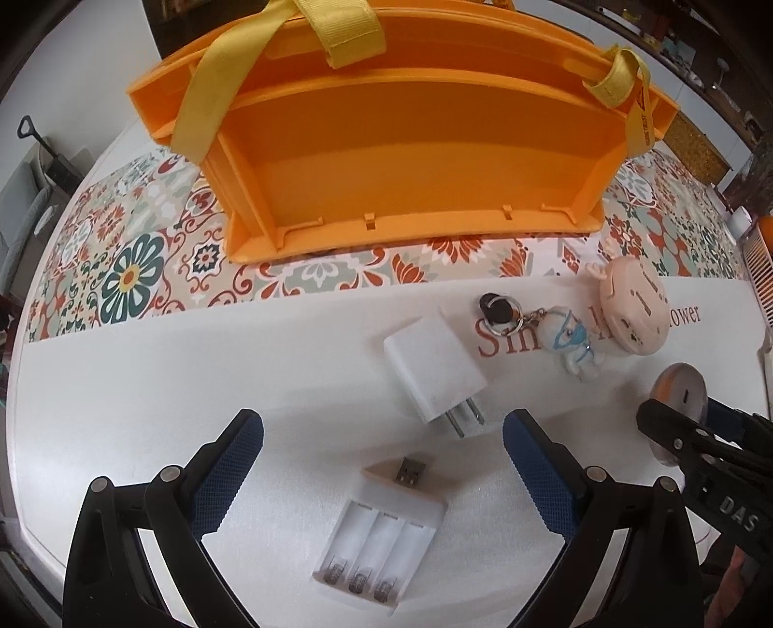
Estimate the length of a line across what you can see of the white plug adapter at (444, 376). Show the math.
True size ≈ 3.5 cm
Edges: (410, 395), (474, 360)
Apparent size = √((474 − 410)² + (395 − 360)²) = 73 px
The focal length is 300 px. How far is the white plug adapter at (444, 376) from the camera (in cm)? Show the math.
Depth = focal length × true size ÷ apparent size = 300 × 3.5 ÷ 73 = 14.4 cm
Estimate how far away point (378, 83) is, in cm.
8.9
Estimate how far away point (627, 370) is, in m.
0.16
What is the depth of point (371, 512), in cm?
12.6
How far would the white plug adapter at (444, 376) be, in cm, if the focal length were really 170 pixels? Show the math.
Depth = focal length × true size ÷ apparent size = 170 × 3.5 ÷ 73 = 8.2 cm
